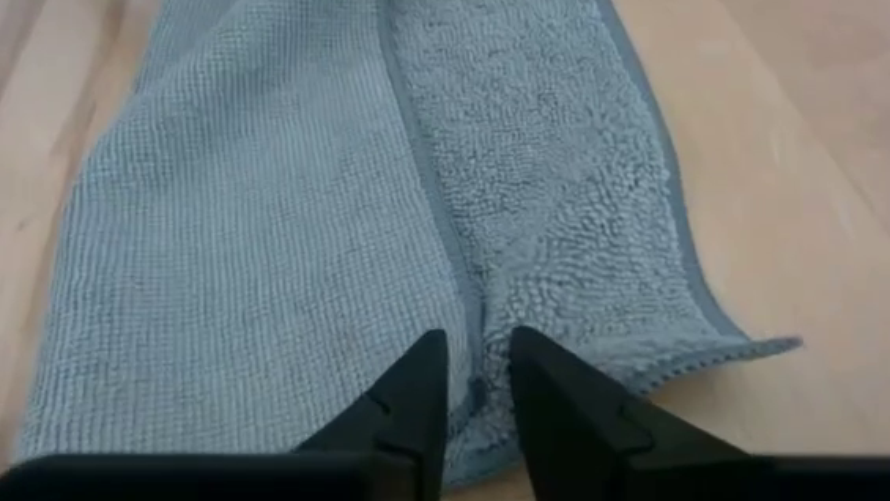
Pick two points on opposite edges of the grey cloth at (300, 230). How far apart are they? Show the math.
Actual span ≈ 17.4 cm
Opposite edges: (62, 230), (687, 230)
Apparent span = 687 − 62 = 625 px
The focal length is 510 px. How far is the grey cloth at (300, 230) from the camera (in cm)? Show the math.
Distance from the camera = focal length × actual span ÷ apparent span = 510 × 17.4 ÷ 625 = 14.2 cm
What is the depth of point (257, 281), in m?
0.140
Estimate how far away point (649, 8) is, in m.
0.176
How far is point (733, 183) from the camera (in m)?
0.137
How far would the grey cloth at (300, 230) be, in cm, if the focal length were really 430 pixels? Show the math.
Distance from the camera = focal length × actual span ÷ apparent span = 430 × 17.4 ÷ 625 = 12.0 cm
